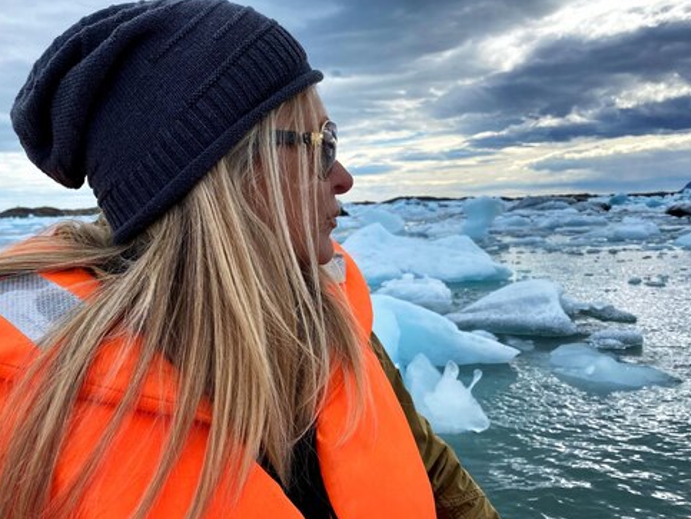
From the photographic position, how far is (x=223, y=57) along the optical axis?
1.03 metres

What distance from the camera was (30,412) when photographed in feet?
2.54

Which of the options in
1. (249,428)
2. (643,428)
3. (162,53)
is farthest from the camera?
(643,428)

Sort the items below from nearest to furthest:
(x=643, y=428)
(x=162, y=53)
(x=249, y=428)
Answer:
(x=249, y=428)
(x=162, y=53)
(x=643, y=428)

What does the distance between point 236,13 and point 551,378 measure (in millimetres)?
3582

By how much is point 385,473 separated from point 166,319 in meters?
0.39

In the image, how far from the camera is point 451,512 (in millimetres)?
1291

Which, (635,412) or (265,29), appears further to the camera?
(635,412)

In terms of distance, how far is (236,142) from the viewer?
3.31 ft

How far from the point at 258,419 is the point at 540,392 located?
3304 mm

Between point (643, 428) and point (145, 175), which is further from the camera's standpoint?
point (643, 428)

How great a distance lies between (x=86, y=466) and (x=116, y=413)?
0.07 meters

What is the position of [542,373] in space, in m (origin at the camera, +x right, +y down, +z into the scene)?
(1.25, 0.73, 4.27)

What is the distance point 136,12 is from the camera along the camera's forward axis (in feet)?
3.42

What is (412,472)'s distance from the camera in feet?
3.46

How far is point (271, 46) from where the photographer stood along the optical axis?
107cm

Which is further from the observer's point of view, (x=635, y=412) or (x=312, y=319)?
(x=635, y=412)

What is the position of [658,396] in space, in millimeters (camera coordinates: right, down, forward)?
(1690, 741, 3604)

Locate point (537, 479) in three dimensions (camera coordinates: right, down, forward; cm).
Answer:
(79, 91, 276)

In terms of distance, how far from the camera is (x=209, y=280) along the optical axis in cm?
94

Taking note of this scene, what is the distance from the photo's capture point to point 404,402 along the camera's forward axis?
131 centimetres

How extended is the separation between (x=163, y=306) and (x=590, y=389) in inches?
135

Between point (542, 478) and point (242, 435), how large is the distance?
224cm
